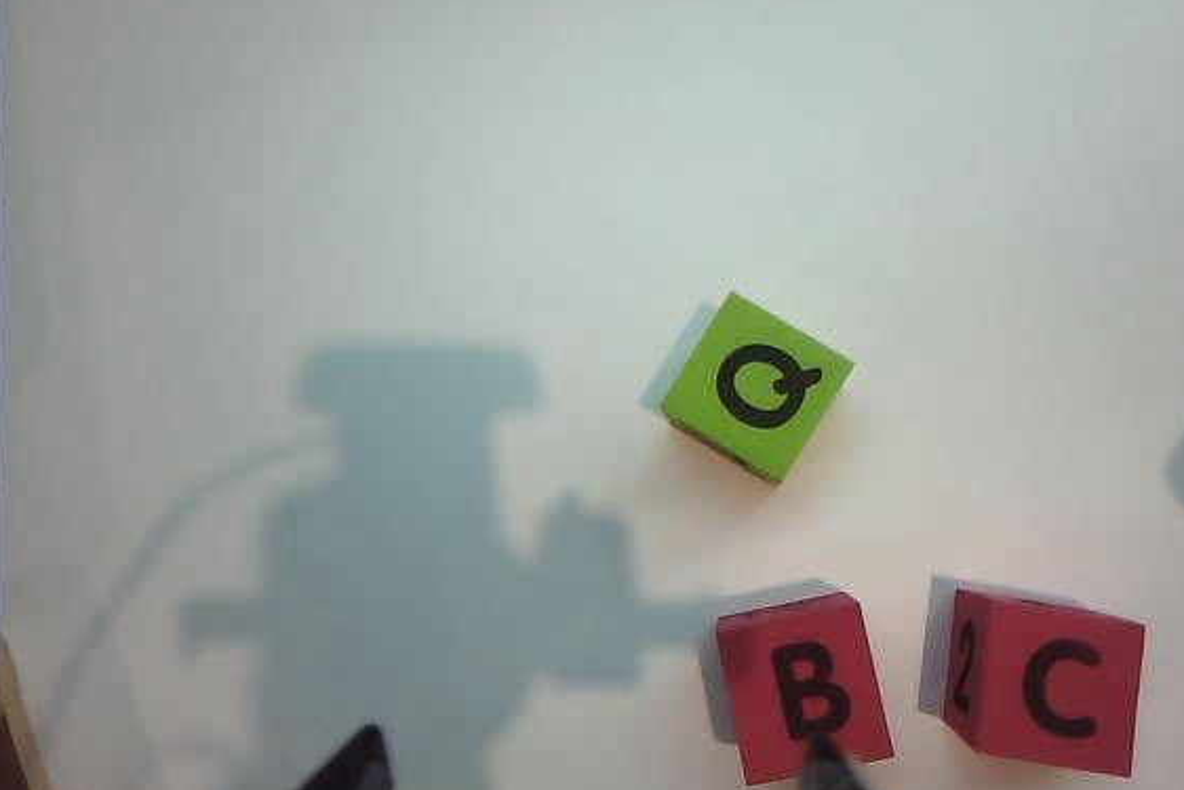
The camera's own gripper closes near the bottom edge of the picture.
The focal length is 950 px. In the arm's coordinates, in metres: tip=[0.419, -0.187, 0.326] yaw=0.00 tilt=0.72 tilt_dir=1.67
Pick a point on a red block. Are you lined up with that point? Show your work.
Red block: at (797, 658)
Spot straight below the gripper: (714, 635)
Offset right in the image ≈ 0.028 m
Offset up in the image ≈ -0.007 m
Image right, in the arm's axes = (cos(yaw), sin(yaw)) = (cos(0.00), sin(0.00)) = (1.000, 0.000)
Image up, in the arm's axes = (-sin(yaw), cos(yaw)) = (0.000, 1.000)
Move = offset right × image right + offset up × image up = 0.028 × (1.000, 0.000) + (-0.007) × (0.000, 1.000) = (0.028, -0.007) m
Goal = tip + move = (0.419, -0.187) + (0.028, -0.007) = (0.447, -0.194) m
Distance to move = √(0.028² + (-0.007)²) = 0.029 m
Lined up (within 0.02 m)? 0.029 ≥ 0.02, so no
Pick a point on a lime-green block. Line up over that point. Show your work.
Lime-green block: at (755, 388)
Spot straight below the gripper: (714, 635)
Offset right in the image ≈ 0.013 m
Offset up in the image ≈ 0.085 m
Image right, in the arm's axes = (cos(yaw), sin(yaw)) = (cos(0.00), sin(0.00)) = (1.000, 0.000)
Image up, in the arm's axes = (-sin(yaw), cos(yaw)) = (0.000, 1.000)
Move = offset right × image right + offset up × image up = 0.013 × (1.000, 0.000) + 0.085 × (0.000, 1.000) = (0.013, 0.085) m
Goal = tip + move = (0.419, -0.187) + (0.013, 0.085) = (0.432, -0.102) m
Distance to move = √(0.013² + 0.085²) = 0.086 m
Already lined up (within 0.02 m)? 0.086 ≥ 0.02, so no
